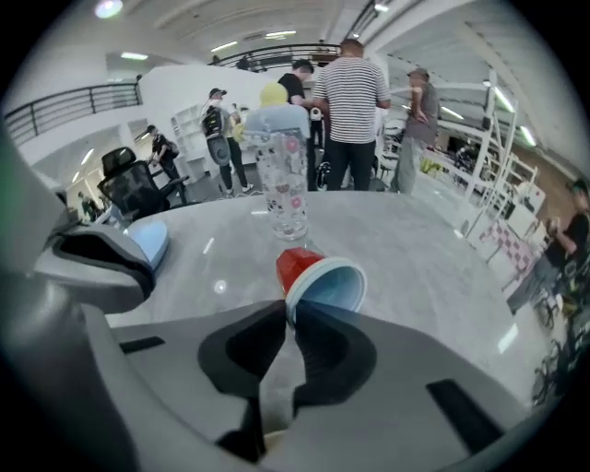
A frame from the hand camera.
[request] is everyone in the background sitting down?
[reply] no, there are people standing in the background.
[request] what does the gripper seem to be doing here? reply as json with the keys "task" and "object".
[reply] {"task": "picking up or handling a cup", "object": "red cup with a pale inside"}
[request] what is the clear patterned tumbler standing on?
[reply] the grey table
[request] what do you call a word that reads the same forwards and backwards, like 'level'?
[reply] it's called a palindrome.
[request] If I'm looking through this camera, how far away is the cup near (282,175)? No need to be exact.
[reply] Roughly 0.18 m.
